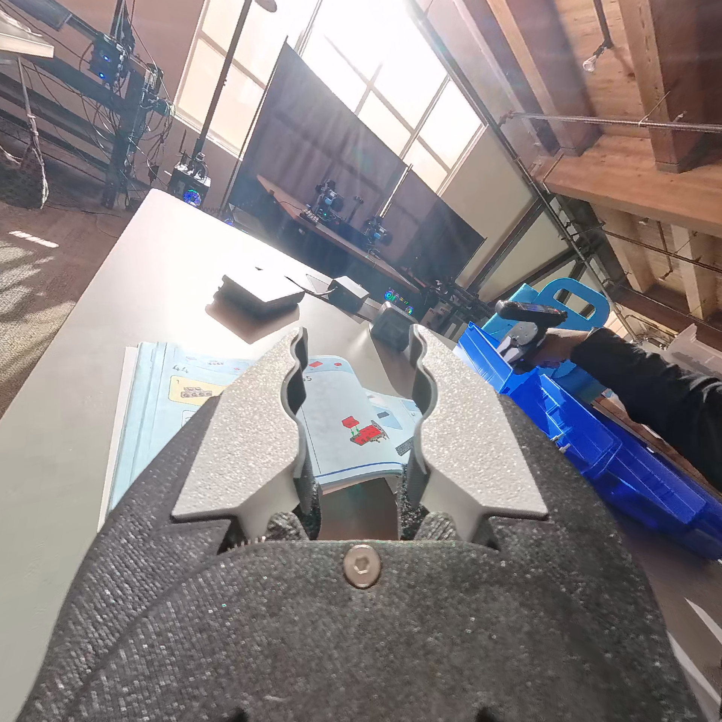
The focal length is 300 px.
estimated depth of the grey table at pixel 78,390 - 16.1 cm
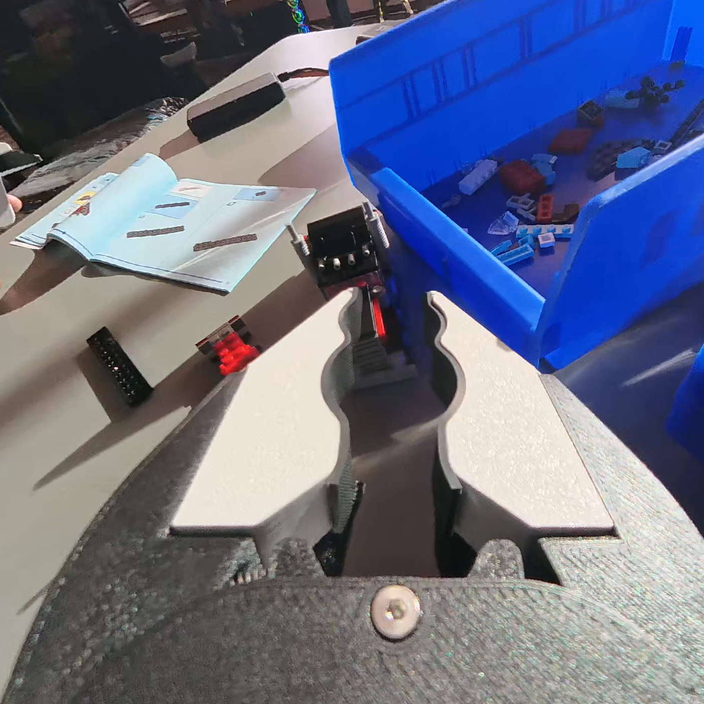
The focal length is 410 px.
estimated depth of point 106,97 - 123.3 cm
